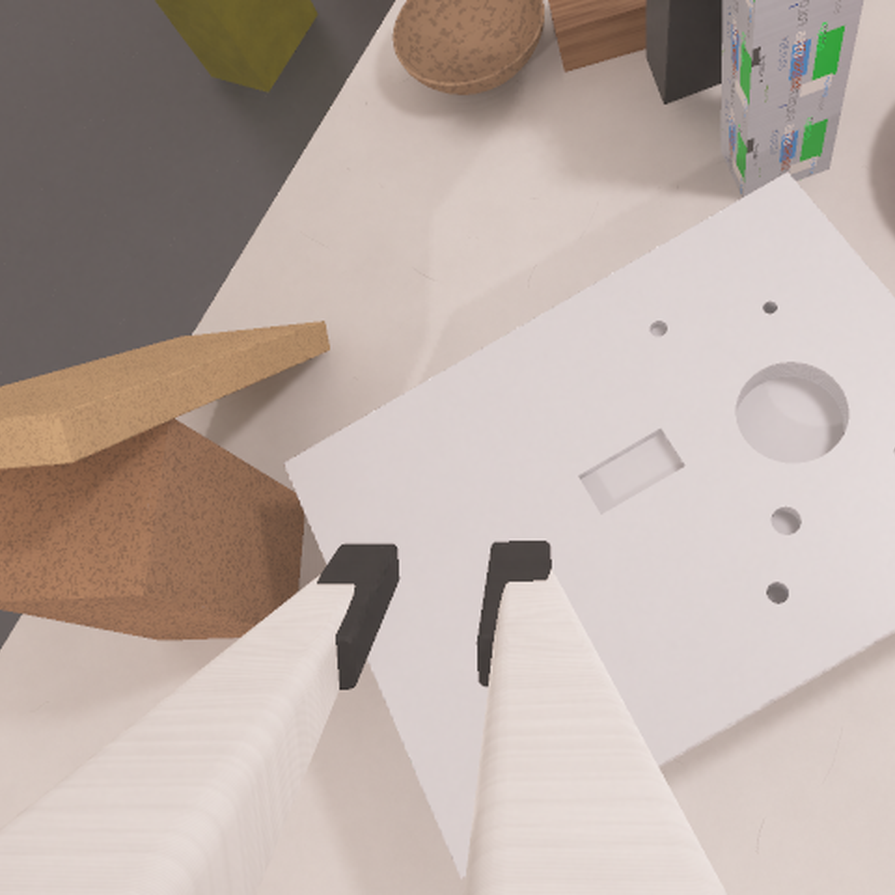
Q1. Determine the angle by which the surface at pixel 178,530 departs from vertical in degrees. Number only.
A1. 0

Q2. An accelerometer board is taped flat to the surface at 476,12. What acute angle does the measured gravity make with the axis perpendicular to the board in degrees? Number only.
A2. 43

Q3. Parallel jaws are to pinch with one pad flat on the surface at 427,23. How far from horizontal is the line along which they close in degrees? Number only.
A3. 39

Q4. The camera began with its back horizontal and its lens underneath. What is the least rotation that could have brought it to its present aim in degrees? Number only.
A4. 26

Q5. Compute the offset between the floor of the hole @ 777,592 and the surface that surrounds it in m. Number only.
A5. 0.01

